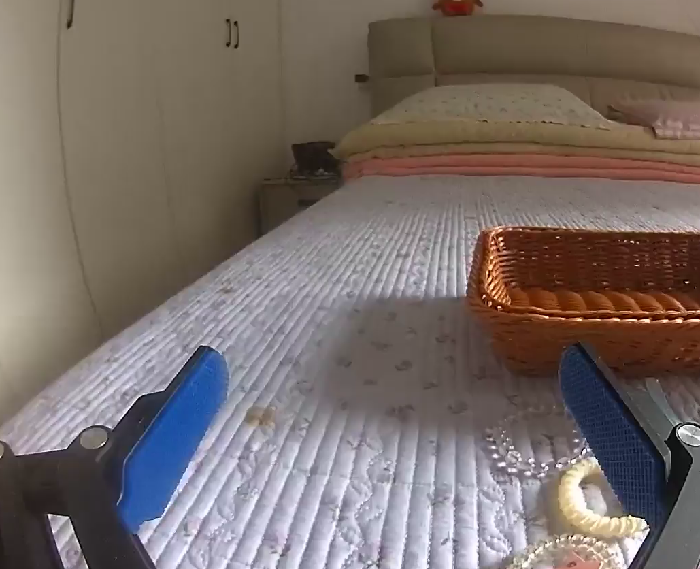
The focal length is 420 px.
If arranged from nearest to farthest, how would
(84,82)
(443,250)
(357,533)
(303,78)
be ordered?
(357,533)
(443,250)
(84,82)
(303,78)

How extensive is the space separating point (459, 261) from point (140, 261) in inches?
40.98

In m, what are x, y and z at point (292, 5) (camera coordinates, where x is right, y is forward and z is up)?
(-0.327, 1.765, 1.388)

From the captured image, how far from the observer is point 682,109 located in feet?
3.14

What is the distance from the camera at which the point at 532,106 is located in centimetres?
106.7

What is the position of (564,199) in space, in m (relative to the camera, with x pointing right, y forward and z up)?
(0.440, 0.771, 0.168)

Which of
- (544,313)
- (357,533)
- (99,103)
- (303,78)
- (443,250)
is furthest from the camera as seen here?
(303,78)

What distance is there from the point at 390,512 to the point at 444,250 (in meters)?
0.39

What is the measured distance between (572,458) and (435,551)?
9.4 centimetres

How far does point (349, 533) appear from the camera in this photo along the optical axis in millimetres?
173

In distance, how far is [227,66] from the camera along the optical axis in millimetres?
1480

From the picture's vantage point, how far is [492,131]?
108.7 cm

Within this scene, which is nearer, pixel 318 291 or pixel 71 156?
pixel 318 291

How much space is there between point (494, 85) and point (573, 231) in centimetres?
102.2

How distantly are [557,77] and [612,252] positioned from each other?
4.856 feet

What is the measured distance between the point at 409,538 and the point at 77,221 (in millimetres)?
1095

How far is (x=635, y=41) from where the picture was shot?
126.2 centimetres

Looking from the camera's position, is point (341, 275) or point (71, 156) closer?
point (341, 275)

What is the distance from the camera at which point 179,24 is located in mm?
1156

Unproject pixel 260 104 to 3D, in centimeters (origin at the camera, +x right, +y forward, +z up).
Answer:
(-42.9, 177.1, 81.0)

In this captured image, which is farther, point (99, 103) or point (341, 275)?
point (99, 103)

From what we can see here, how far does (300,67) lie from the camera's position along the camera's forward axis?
1882mm

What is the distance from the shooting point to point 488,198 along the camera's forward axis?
81.5 cm
